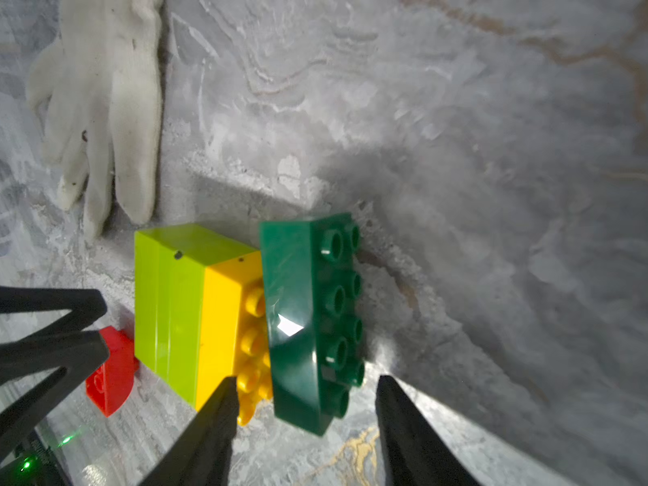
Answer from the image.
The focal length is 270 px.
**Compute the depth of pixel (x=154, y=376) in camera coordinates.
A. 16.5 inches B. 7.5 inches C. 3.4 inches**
B. 7.5 inches

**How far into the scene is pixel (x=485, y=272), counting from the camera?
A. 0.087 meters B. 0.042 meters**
A. 0.087 meters

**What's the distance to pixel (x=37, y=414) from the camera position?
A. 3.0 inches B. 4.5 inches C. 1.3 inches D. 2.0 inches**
B. 4.5 inches

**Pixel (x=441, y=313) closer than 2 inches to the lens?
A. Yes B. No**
B. No

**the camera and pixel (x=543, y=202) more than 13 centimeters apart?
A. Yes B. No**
B. No

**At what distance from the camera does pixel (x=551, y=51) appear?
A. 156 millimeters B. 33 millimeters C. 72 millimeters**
C. 72 millimeters

